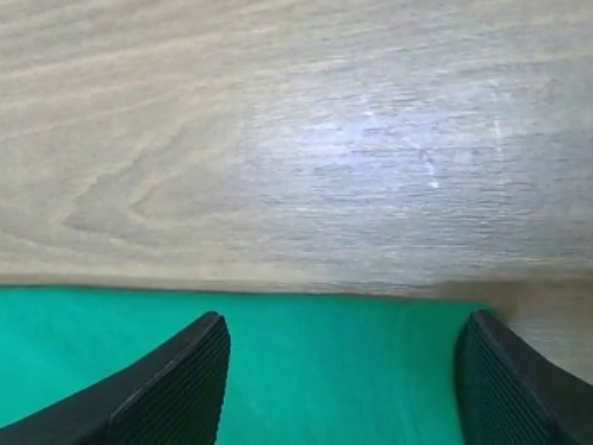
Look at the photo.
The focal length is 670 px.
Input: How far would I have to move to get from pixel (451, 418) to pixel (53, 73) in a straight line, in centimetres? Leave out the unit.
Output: 19.5
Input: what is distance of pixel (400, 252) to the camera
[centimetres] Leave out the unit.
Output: 18.6
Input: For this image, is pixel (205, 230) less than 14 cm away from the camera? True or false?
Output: false
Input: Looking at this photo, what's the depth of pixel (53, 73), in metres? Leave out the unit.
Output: 0.267
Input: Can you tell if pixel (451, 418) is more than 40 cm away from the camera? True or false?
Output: false
